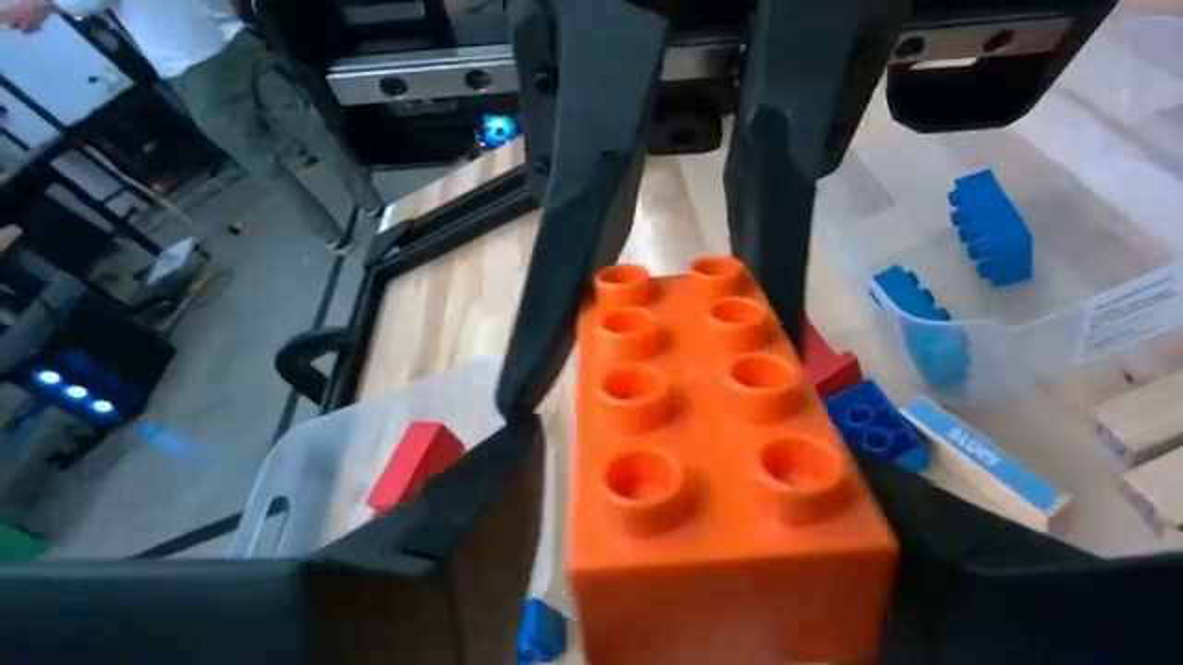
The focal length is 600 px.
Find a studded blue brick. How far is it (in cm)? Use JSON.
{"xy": [544, 621], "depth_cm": 31.2}
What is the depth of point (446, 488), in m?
0.07
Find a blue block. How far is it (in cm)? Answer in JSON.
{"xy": [987, 220], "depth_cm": 33.9}
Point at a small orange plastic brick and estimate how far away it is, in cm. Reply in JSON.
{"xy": [732, 551], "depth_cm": 5.7}
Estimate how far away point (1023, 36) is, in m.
0.14
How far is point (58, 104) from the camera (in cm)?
387.8
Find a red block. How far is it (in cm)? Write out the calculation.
Position in the image: (429, 449)
Endpoints: (368, 496), (446, 431)
Span in the image = sqrt((446 - 368)**2 + (496 - 431)**2) = 102 px
Physical span ~ 6.2 cm
Depth = focal length * physical span / span in the image = 600 * 6.2 / 102 = 36.5 cm
